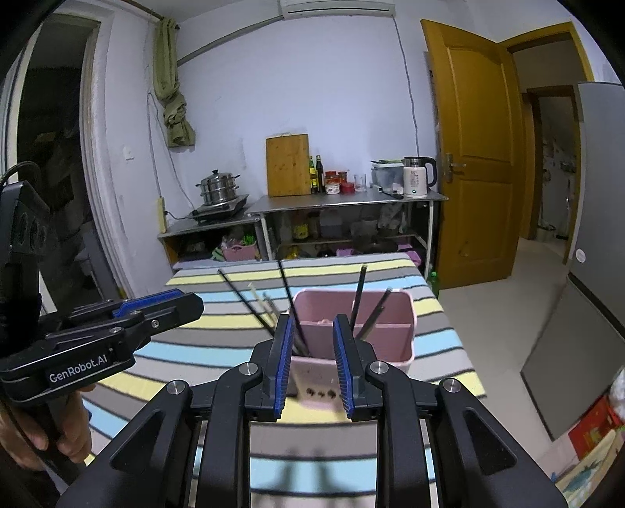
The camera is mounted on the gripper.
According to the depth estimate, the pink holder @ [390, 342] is 26 centimetres from the camera.
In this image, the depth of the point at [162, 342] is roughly 43 centimetres.
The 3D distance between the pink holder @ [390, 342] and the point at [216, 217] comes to 132 centimetres.
